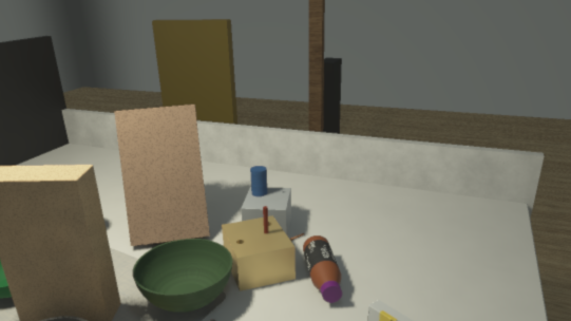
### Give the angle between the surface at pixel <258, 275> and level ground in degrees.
90

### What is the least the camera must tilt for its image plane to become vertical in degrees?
21

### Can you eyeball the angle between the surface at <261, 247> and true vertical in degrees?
88

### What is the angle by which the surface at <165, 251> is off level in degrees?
76

